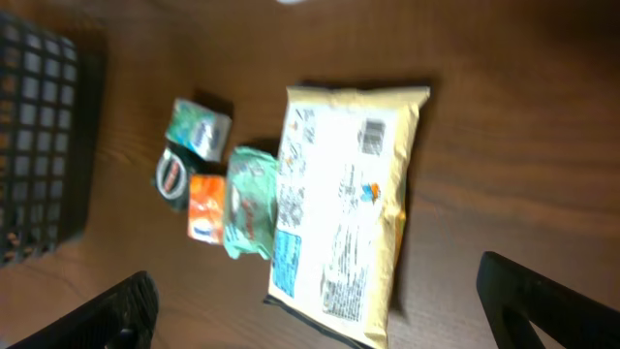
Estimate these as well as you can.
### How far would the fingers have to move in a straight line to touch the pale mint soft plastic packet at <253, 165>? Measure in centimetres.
roughly 22.3 cm

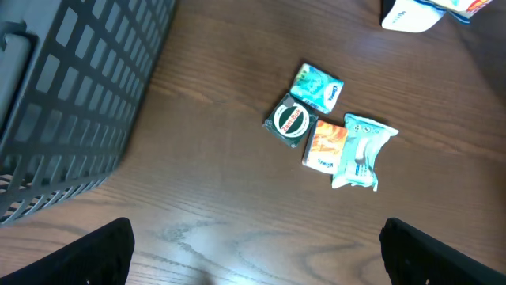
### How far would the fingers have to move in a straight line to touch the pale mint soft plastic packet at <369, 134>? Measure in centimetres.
roughly 35.6 cm

